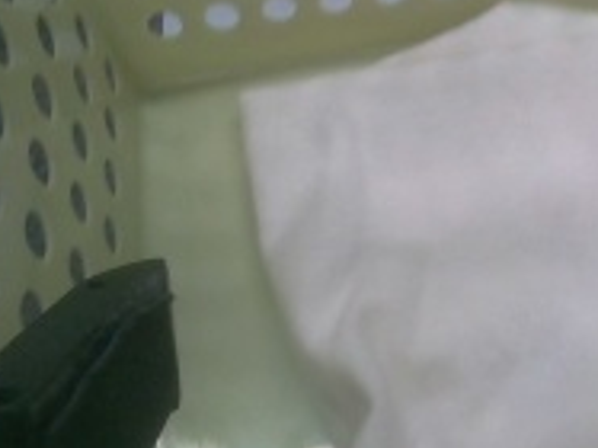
depth to the white cloth @ (558, 286) ... 0.150 meters
estimated depth of the point at (257, 174) ... 0.175 meters
closer: the point at (343, 40) or the point at (487, 219) ... the point at (487, 219)
sensor-to-point at (356, 337) distance ... 0.149 meters
less depth (the point at (39, 36) vs the point at (180, 222)) ... the point at (39, 36)
camera range to the point at (506, 171) ... 0.164 meters
